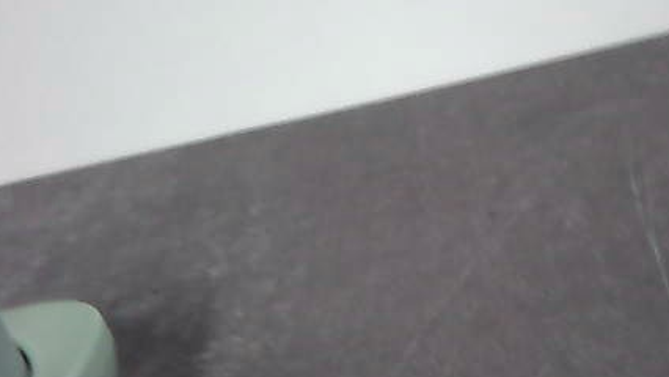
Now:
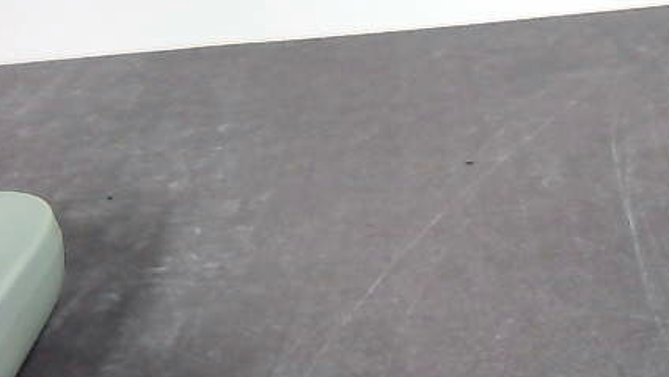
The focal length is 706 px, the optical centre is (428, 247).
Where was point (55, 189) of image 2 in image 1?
[104, 289]
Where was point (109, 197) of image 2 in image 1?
[154, 290]
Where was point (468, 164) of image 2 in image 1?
[491, 215]
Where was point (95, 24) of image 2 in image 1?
[128, 126]
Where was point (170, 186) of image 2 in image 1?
[210, 273]
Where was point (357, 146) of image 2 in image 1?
[382, 211]
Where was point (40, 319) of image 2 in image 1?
out of view
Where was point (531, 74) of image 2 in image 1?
[544, 118]
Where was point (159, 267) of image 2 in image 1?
[206, 354]
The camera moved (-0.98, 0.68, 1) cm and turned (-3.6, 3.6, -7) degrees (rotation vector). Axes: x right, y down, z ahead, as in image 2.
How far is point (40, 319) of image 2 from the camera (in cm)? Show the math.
In image 1: out of view, so can't triangulate
Depth ~ 30.2 cm
